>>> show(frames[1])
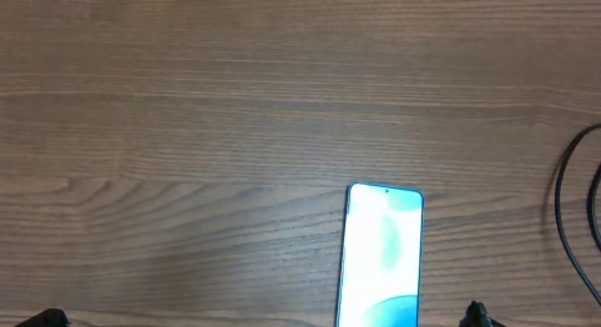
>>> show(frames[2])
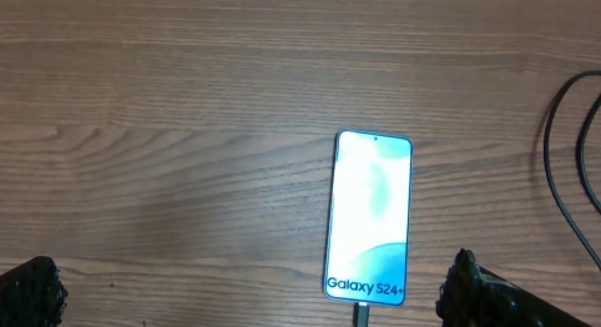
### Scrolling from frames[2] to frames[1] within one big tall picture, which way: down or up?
Up.

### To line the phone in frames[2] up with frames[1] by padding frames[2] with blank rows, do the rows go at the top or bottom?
Top.

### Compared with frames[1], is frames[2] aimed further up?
No.

